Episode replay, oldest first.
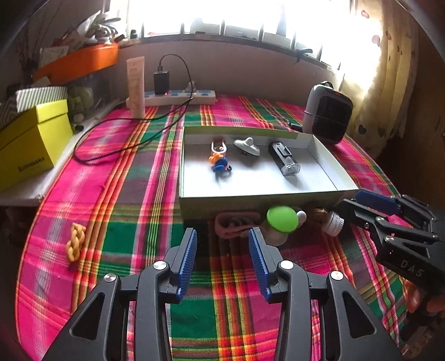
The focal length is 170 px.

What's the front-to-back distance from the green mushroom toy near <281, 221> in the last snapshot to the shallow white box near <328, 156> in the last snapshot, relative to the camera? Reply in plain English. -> Around 0.100 metres deeper.
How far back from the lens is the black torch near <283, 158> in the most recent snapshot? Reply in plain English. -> I'd say 0.241 metres.
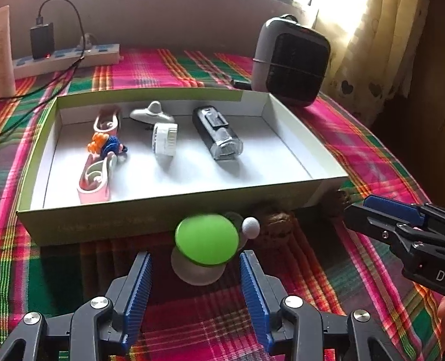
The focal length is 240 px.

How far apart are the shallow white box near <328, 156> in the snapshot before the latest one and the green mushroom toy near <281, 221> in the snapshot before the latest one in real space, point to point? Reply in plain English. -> roughly 0.184 metres
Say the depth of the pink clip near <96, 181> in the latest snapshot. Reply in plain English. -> Depth: 0.139 metres.
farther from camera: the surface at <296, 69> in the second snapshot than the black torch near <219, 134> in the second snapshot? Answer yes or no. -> yes
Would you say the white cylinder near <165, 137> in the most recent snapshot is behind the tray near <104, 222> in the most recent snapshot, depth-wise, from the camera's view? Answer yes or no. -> yes
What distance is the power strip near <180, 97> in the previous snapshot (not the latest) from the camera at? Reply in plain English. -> 0.397 metres from the camera.
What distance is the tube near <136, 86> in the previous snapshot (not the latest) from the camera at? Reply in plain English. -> Depth: 0.280 metres.
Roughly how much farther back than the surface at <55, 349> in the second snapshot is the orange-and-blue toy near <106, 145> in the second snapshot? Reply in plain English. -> The gap is 0.118 metres.
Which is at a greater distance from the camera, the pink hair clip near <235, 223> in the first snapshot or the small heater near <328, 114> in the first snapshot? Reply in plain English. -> It would be the small heater.
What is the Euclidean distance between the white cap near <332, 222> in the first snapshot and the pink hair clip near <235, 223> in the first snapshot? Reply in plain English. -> 0.113 metres
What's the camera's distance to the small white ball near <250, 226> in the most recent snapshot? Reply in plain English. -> Roughly 0.129 metres from the viewpoint.
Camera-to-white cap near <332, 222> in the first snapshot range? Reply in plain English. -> About 0.163 metres from the camera.
